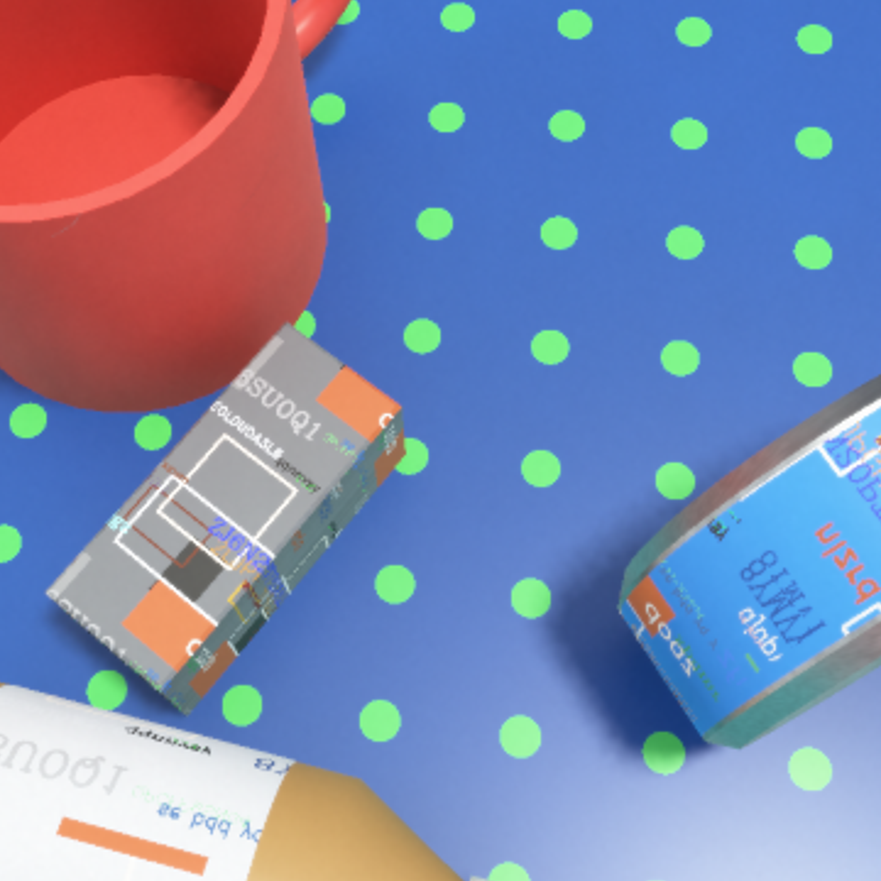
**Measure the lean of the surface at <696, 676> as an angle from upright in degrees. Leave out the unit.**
13

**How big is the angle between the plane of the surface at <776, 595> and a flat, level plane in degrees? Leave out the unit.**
44

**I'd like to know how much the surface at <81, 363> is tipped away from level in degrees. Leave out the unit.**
90

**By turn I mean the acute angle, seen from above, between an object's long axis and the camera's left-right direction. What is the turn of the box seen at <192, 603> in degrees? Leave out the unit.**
52

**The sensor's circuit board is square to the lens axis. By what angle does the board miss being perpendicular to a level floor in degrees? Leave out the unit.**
71

